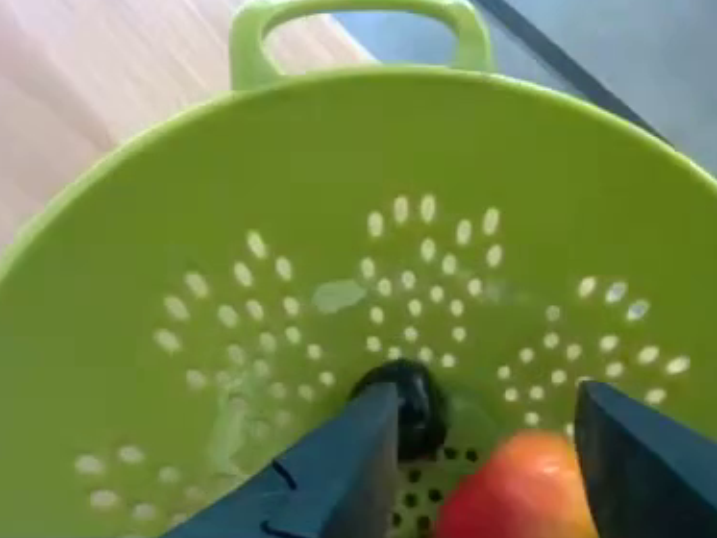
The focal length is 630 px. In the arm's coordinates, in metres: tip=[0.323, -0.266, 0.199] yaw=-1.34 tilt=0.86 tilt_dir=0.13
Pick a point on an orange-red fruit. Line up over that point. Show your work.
Orange-red fruit: pixel (523, 510)
Spot straight below the gripper: (462, 479)
Error right in the picture ≈ 0.012 m
Error up in the picture ≈ -0.008 m
Picture right, in the arm's axes = (cos(yaw), sin(yaw)) = (cos(-1.34), sin(-1.34)) = (0.229, -0.973)
Picture up, in the arm's axes = (-sin(yaw), cos(yaw)) = (0.973, 0.229)
Move = error right × picture right + error up × picture up = 0.012 × (0.229, -0.973) + (-0.008) × (0.973, 0.229) = (-0.005, -0.014) m
Target = tip + move = (0.323, -0.266) + (-0.005, -0.014) = (0.318, -0.280) m
Length of the move = √((-0.005)² + (-0.014)²) = 0.015 m
Already lined up (within 0.02 m)? 0.015 < 0.02, so yes
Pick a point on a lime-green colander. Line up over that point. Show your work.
Lime-green colander: pixel (404, 256)
Spot straight below the gripper: (462, 479)
Error right in the picture ≈ -0.016 m
Error up in the picture ≈ 0.051 m
Picture right, in the arm's axes = (cos(yaw), sin(yaw)) = (cos(-1.34), sin(-1.34)) = (0.229, -0.973)
Picture up, in the arm's axes = (-sin(yaw), cos(yaw)) = (0.973, 0.229)
Move = error right × picture right + error up × picture up = -0.016 × (0.229, -0.973) + 0.051 × (0.973, 0.229) = (0.046, 0.027) m
Target = tip + move = (0.323, -0.266) + (0.046, 0.027) = (0.369, -0.239) m
Length of the move = √(0.046² + 0.027²) = 0.053 m
Already lined up (within 0.02 m)? 0.053 ≥ 0.02, so no
